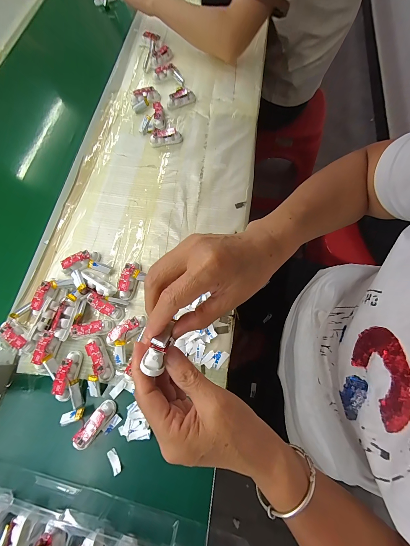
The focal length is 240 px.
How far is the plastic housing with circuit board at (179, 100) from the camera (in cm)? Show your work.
Edge pixels: (167, 106), (195, 95)
True size ≈ 6.2 cm
Apparent size = √((195 − 167)² + (106 − 95)²) = 30 px
Distance = focal length × true size ÷ apparent size = 240 × 6.2 ÷ 30 = 49.6 cm
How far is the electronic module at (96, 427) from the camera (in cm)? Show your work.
Edge pixels: (114, 401), (75, 449)
True size ≈ 7.7 cm
Apparent size = √((114 − 75)² + (449 − 401)²) = 62 px
Distance = focal length × true size ÷ apparent size = 240 × 7.7 ÷ 62 = 29.8 cm
